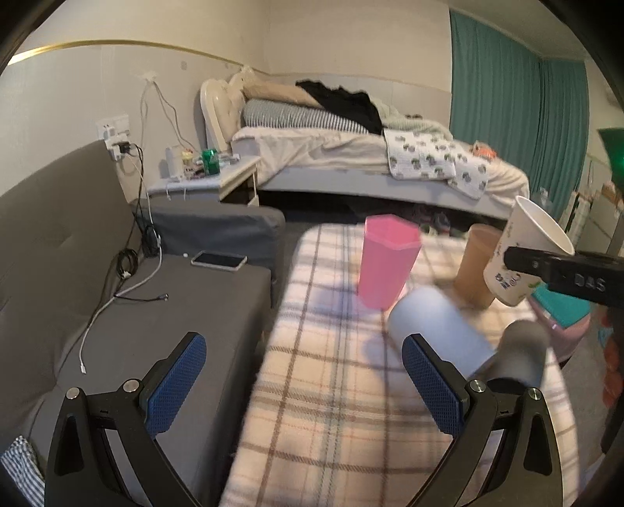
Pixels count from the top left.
The distance of the pink faceted cup at pixel [386, 261] from the brown paper cup at pixel [475, 269] is about 145mm.
The distance between the lens and point [422, 169] is 1133mm.
From the viewpoint of this photo, the pink faceted cup at pixel [386, 261] is 235mm away.
The range from the camera to the grey sofa at pixel [117, 332] is 451mm.
The phone at pixel [218, 260] and the brown paper cup at pixel [475, 269] differ in depth, and the closer of them is the brown paper cup.
The range offset of point [261, 417] beyond point [451, 381] is 108mm.
Of point [294, 160] and point [281, 413], the one nearer the lens is point [281, 413].
